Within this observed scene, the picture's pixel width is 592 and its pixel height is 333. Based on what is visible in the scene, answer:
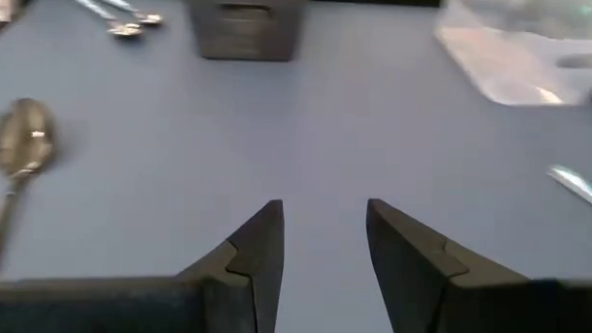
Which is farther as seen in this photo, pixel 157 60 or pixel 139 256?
pixel 157 60

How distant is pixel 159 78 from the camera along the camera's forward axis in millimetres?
342

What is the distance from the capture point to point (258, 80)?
35.4 centimetres

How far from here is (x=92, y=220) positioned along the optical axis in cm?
22.8

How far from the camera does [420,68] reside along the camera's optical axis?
0.40 m

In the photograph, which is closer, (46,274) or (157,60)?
(46,274)

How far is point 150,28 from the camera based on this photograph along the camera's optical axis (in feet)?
1.35

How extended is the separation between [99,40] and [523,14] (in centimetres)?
58.0

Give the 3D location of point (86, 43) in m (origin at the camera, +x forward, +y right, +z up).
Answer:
(0.379, -0.255, 0.150)

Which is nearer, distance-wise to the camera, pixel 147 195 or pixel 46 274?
pixel 46 274

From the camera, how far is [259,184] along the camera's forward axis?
261mm

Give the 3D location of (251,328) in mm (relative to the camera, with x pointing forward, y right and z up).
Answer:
(61, -9, -32)

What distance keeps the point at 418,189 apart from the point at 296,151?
0.11m

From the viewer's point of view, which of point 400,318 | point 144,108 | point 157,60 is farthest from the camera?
point 157,60

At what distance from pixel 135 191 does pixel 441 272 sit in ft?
0.79

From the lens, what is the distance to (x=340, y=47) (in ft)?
1.36

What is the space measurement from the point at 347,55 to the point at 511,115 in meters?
0.20

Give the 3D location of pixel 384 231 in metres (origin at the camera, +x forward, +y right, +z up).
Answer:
(0.088, 0.024, -0.018)

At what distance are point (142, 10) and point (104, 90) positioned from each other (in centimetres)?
18.7

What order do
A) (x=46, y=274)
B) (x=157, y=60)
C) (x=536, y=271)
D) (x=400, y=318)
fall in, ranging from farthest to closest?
(x=157, y=60) → (x=536, y=271) → (x=46, y=274) → (x=400, y=318)

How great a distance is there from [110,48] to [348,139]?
303 millimetres

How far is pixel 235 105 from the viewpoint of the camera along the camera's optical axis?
32.3 cm

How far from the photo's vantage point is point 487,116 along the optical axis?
1.133 feet
